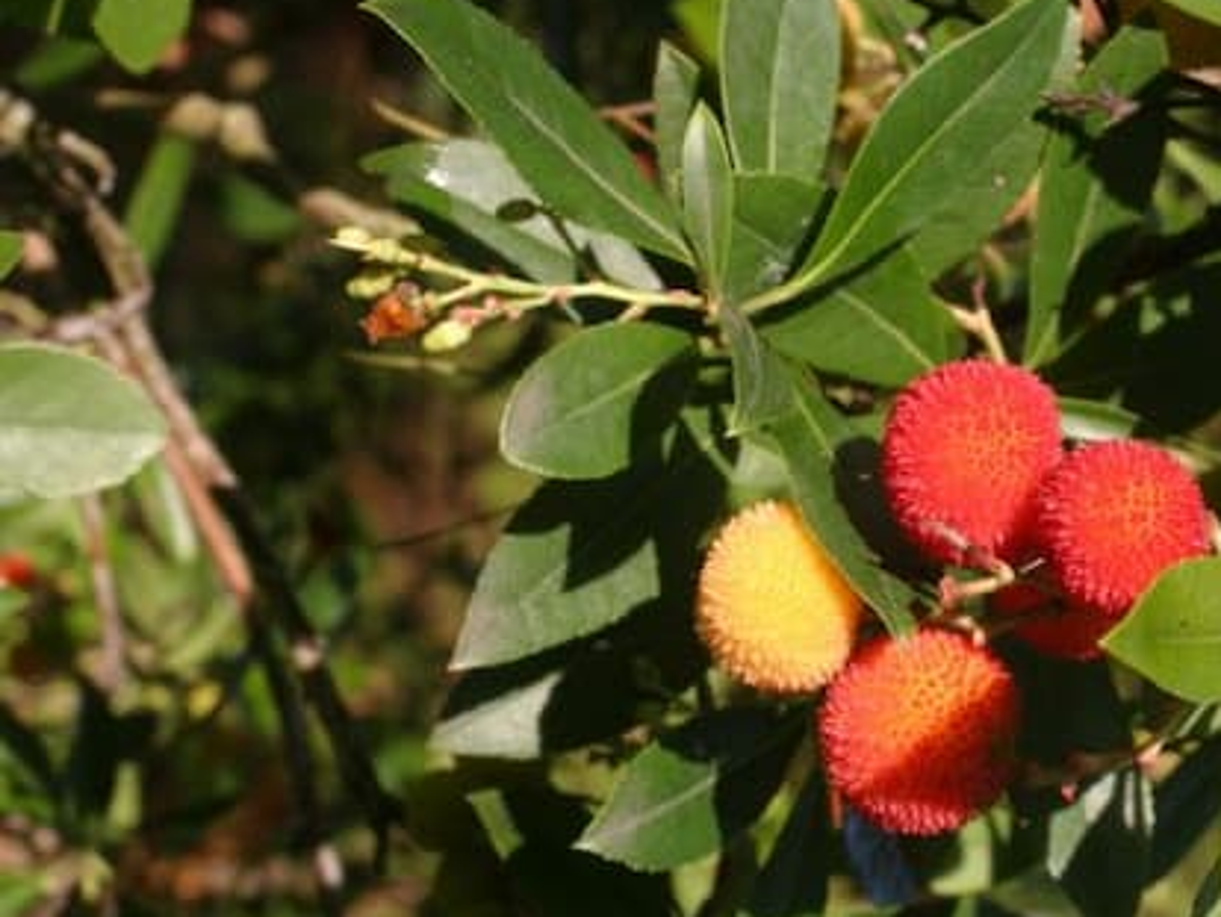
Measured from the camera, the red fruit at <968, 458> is 35.8cm away.
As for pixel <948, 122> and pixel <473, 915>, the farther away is pixel <473, 915>.
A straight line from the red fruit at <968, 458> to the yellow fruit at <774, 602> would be 2.8cm long.
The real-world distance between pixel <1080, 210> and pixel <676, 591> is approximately 7.0cm.
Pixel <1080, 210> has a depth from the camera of 40.9cm.
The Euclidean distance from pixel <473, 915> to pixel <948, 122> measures 13.4cm.
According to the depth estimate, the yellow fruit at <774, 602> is 36.5cm from the camera.
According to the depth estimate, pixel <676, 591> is 39.7cm from the camera.
